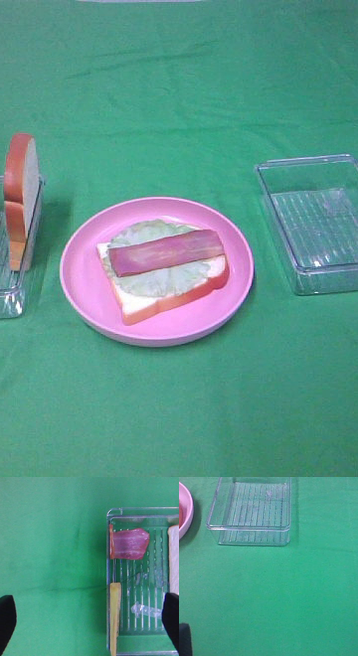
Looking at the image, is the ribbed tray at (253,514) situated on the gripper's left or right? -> Left.
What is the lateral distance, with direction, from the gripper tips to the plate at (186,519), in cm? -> Left: 16.2 centimetres.
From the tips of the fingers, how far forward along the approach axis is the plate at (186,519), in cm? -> Approx. 33.4 centimetres.
